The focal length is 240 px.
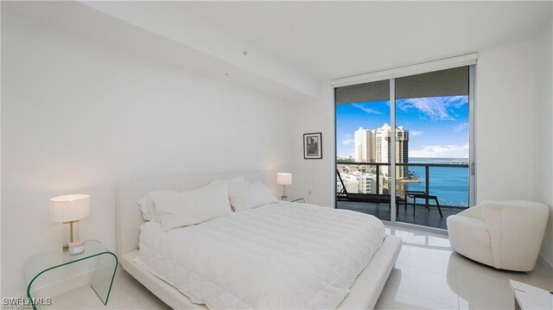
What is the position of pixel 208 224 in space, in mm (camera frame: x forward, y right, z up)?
(2404, -688, -710)

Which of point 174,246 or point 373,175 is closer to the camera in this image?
point 174,246

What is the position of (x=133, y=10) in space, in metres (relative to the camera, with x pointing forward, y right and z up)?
(2.01, -1.21, 1.22)

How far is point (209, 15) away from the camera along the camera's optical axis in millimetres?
2475

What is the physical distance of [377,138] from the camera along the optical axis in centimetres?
453

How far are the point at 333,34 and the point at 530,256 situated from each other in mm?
3160

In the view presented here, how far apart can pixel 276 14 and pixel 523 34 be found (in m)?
2.99

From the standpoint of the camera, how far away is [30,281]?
65.2 inches

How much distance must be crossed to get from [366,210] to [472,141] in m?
2.13

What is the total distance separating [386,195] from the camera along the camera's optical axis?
4.48 meters

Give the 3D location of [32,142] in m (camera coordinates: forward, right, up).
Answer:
(1.98, -2.04, 0.10)

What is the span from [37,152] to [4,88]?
532mm

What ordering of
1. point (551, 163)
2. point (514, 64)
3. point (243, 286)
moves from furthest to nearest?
1. point (514, 64)
2. point (551, 163)
3. point (243, 286)

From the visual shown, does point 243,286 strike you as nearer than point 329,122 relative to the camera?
Yes

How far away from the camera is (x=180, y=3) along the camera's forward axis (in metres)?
2.25

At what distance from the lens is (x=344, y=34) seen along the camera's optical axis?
284 cm

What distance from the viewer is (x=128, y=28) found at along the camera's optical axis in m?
2.09

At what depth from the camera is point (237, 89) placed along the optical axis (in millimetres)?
3881

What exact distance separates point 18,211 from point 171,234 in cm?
118

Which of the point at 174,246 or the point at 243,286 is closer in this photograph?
the point at 243,286

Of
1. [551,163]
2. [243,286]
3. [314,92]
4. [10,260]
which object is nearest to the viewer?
[243,286]

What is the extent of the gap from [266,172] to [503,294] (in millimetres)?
3338

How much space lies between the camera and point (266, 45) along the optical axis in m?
3.14
